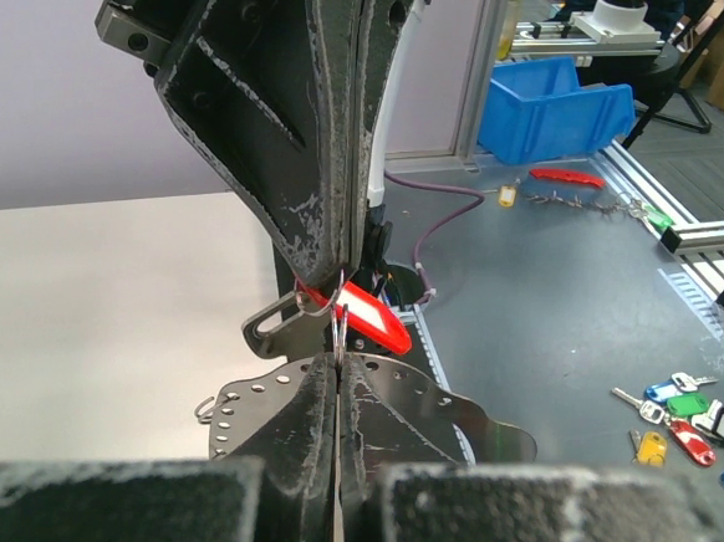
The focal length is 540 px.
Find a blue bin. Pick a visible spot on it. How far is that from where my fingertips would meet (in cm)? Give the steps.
Where the fingertips would meet: at (339, 364), depth ~ 14.9 cm
Blue bin: at (549, 118), depth ~ 82.2 cm
Forward = object depth - fingertip depth = 82.2 - 14.9 = 67.3 cm
Right of the fingertips ~ 31.7 cm
Down from the fingertips ~ -29.9 cm
Straight-line distance = sqrt(forward**2 + right**2 + down**2) = sqrt(67.3**2 + 31.7**2 + (-29.9)**2) = 80.2 cm
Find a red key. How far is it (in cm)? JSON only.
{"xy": [696, 446], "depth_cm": 51.6}
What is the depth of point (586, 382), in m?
0.570
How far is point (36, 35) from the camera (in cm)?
66.9
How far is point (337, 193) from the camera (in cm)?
13.9
